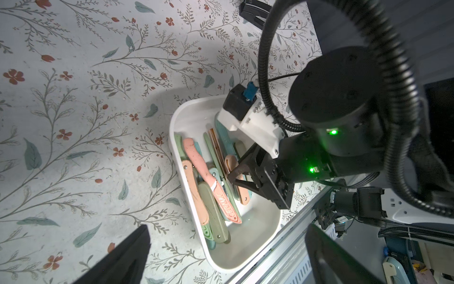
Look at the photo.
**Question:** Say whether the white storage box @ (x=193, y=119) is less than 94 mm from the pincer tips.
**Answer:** No.

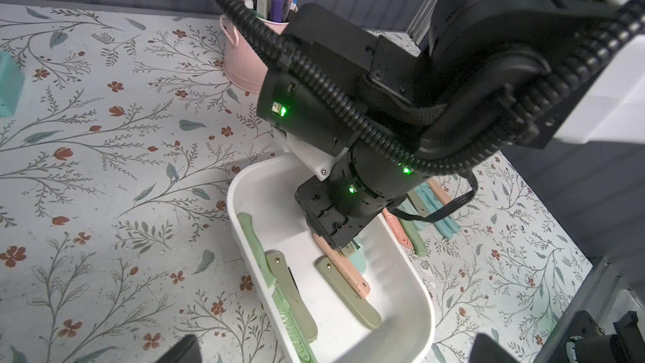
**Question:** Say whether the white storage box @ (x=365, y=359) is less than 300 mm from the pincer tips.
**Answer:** Yes.

